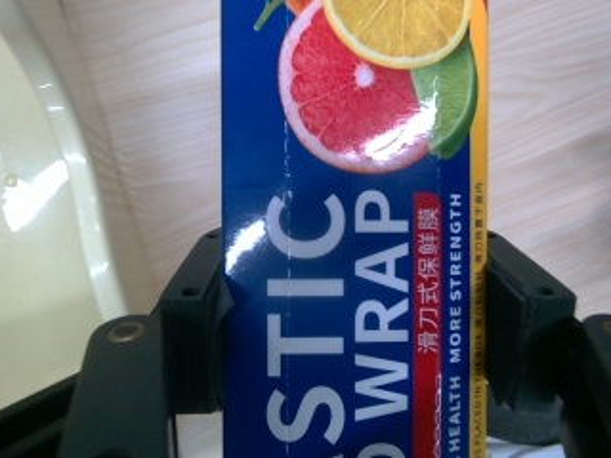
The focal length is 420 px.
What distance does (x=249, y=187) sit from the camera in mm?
84

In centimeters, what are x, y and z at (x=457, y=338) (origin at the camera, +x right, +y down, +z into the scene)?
(3.1, 2.3, 8.6)

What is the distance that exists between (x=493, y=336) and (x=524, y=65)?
37.6 centimetres

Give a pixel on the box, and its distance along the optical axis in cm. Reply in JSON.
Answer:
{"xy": [356, 237], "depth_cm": 8.5}

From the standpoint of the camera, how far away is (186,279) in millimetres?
80

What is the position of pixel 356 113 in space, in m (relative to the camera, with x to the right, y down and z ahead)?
(0.010, -0.024, 0.085)

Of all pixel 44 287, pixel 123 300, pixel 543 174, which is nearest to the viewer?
pixel 123 300

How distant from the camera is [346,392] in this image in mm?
85

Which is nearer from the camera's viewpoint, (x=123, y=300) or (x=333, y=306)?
(x=333, y=306)

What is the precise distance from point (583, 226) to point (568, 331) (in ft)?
1.31

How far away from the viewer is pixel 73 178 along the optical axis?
0.17 metres

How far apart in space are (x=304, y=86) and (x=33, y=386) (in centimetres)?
32.3

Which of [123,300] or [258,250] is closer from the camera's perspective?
[258,250]

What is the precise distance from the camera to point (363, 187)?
85 millimetres

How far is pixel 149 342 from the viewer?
66mm

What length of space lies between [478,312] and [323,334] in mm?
33

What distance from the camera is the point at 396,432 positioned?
8.5 cm

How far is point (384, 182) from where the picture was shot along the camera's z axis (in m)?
0.09
